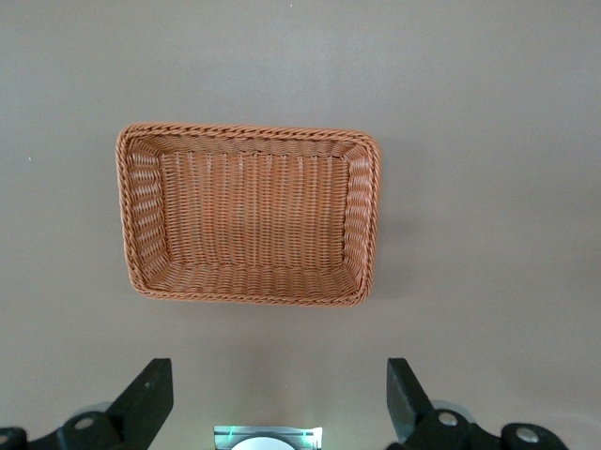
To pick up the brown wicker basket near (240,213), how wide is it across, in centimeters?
Probably around 34.3 cm.
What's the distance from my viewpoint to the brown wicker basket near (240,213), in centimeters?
Estimated at 55.2 cm.
